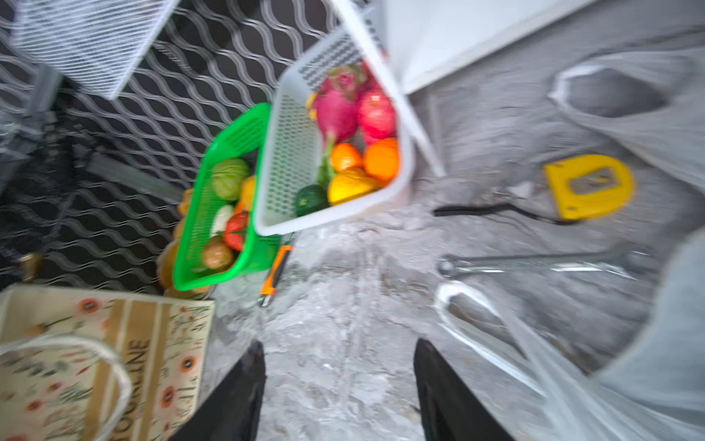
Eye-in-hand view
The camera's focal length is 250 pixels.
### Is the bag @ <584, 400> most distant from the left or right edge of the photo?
Left.

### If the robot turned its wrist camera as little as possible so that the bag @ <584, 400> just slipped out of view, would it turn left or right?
Left.

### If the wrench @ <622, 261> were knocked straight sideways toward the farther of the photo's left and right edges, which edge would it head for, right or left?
Left.

